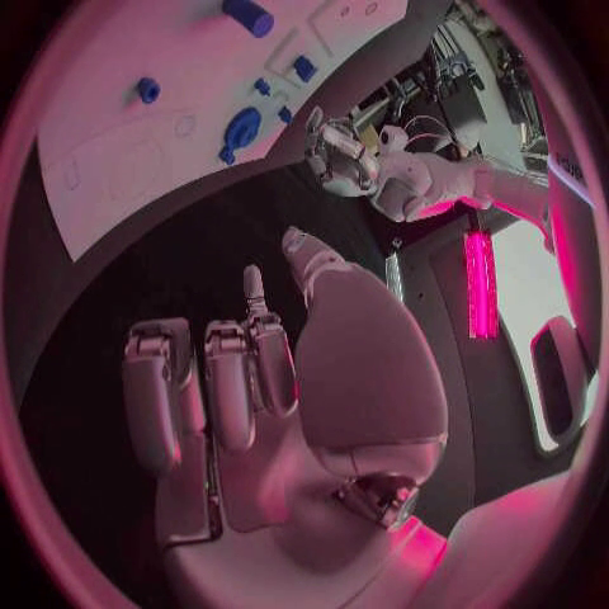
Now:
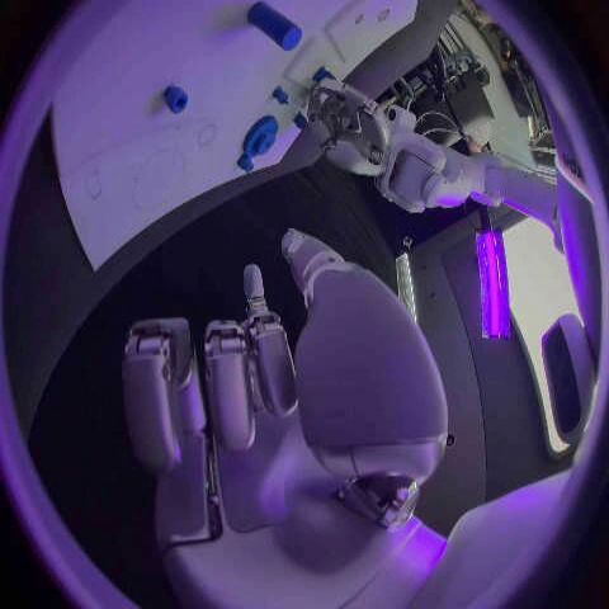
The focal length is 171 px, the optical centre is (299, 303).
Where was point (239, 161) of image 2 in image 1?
[220, 154]
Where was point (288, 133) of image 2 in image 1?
[272, 127]
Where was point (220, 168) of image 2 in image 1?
[200, 160]
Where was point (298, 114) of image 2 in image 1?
[283, 108]
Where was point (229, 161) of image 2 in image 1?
[209, 153]
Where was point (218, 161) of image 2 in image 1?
[198, 153]
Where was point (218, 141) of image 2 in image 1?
[197, 133]
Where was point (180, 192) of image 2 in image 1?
[160, 183]
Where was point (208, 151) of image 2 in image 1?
[187, 143]
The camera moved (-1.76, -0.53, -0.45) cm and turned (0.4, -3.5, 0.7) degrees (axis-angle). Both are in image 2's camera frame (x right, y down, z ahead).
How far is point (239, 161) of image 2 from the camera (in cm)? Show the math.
In image 1: (220, 154)
Lens distortion: too large to triangulate
Depth by eye ~ 22.3 cm
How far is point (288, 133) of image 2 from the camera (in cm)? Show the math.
In image 1: (272, 127)
Lens distortion: too large to triangulate
Depth by eye ~ 27.6 cm
